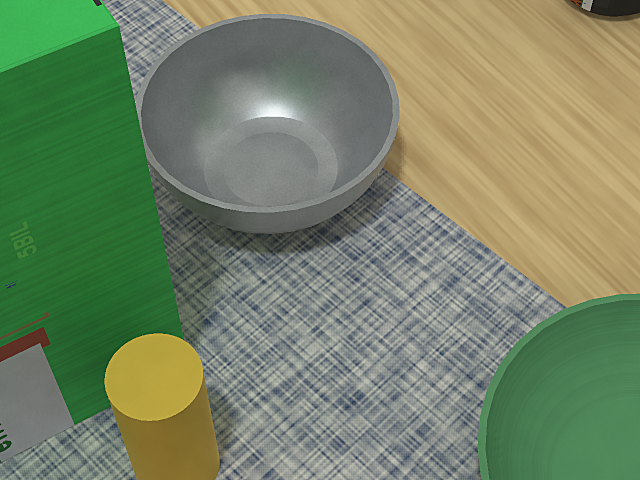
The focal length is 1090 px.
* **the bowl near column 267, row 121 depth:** 547 millimetres
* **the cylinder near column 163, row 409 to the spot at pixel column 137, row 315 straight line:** 55 millimetres
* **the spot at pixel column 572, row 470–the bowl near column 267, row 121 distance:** 225 millimetres
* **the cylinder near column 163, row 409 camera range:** 377 millimetres
